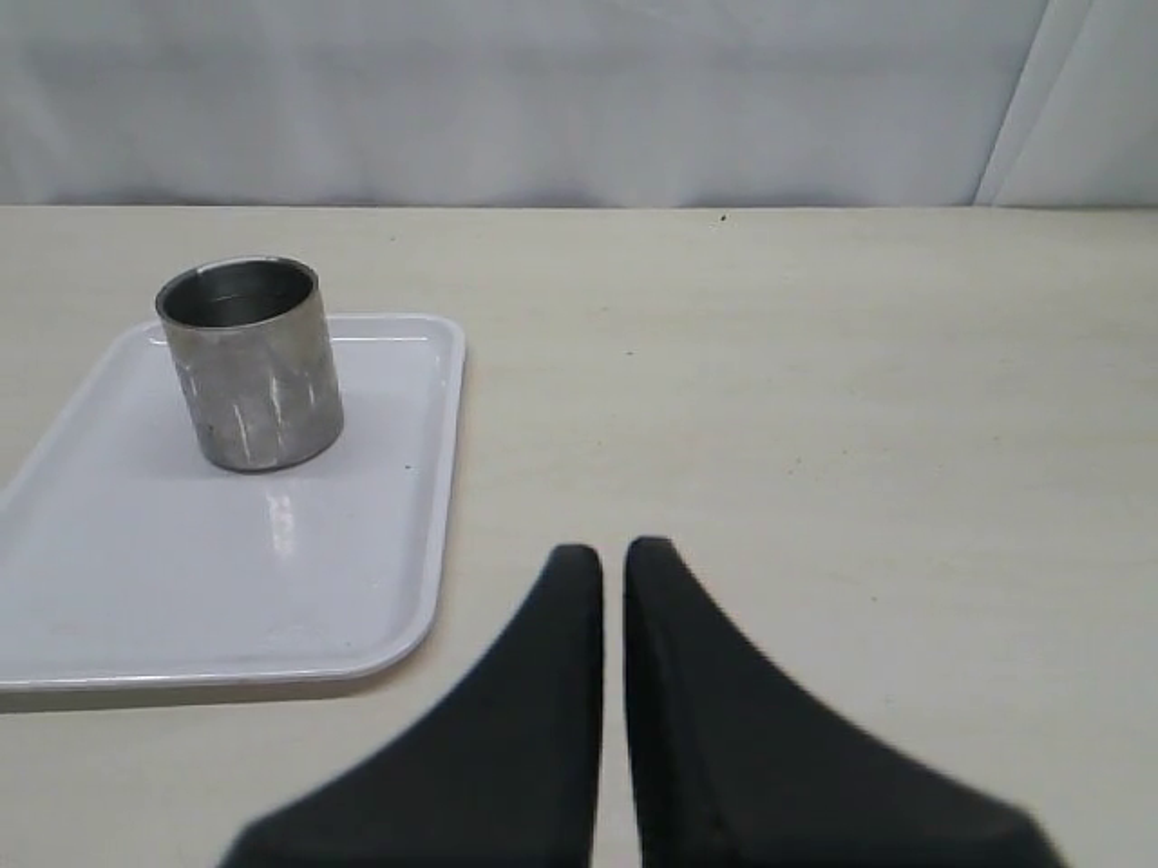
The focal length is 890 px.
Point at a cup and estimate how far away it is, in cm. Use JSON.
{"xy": [223, 344], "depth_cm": 39.6}
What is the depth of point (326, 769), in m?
0.310
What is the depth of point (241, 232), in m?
0.670
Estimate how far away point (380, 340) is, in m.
0.544
